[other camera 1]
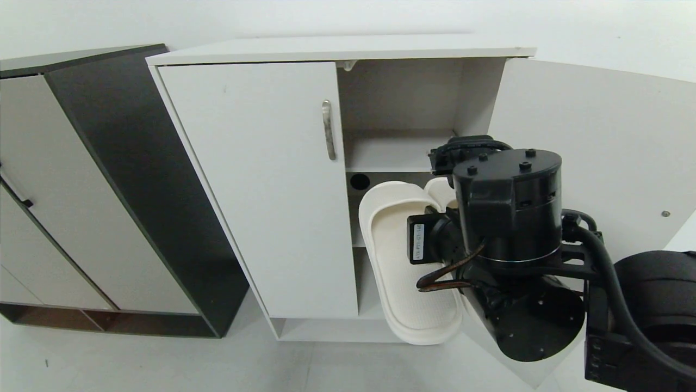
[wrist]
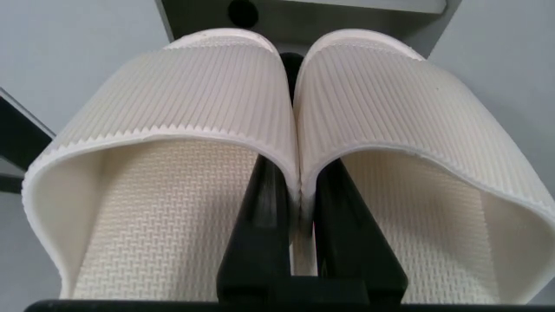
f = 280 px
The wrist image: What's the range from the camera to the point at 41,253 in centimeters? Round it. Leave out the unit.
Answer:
77
